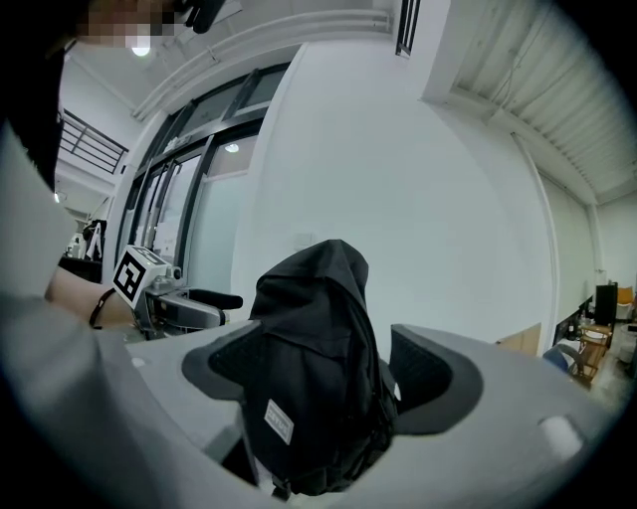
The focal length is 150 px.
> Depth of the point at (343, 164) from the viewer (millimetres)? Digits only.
701
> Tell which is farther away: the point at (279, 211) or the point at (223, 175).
point at (223, 175)
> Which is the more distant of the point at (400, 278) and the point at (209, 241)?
point at (209, 241)
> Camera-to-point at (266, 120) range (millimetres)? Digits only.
818
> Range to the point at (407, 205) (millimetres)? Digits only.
628
